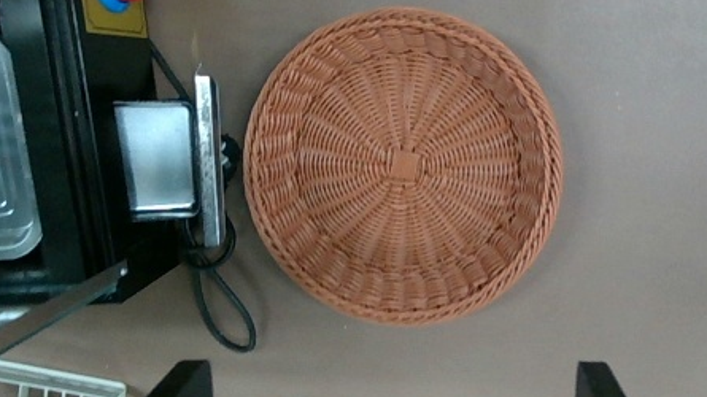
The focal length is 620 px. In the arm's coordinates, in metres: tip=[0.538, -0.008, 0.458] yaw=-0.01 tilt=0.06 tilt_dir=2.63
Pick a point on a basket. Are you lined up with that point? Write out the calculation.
Basket: pixel (404, 150)
Going straight down, the gripper lands at: (455, 166)
Offset right in the image ~ -0.048 m
Offset up in the image ~ 0.017 m
Image right, in the arm's axes = (cos(yaw), sin(yaw)) = (cos(-0.01), sin(-0.01)) = (1.000, -0.010)
Image up, in the arm's axes = (-sin(yaw), cos(yaw)) = (0.010, 1.000)
Move = offset right * image right + offset up * image up = -0.048 * (1.000, -0.010) + 0.017 * (0.010, 1.000) = (-0.048, 0.017) m
Goal = tip + move = (0.538, -0.008) + (-0.048, 0.017) = (0.490, 0.009) m
Length of the move = sqrt((-0.048)**2 + 0.017**2) = 0.051 m
Lined up (within 0.02 m)? 0.051 >= 0.02, so no
